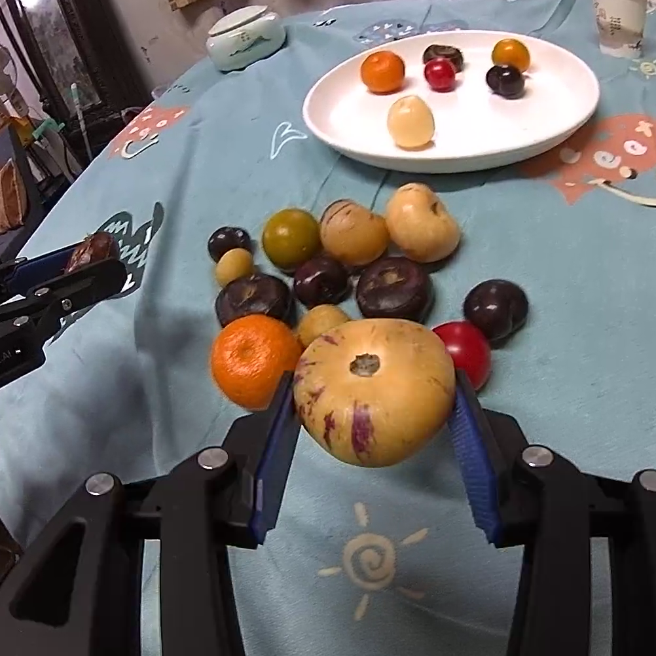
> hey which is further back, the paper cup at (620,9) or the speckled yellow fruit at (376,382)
The farther one is the paper cup.
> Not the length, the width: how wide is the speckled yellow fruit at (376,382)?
Somewhere near 43 mm.
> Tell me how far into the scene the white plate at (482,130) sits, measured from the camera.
295 mm from the camera.
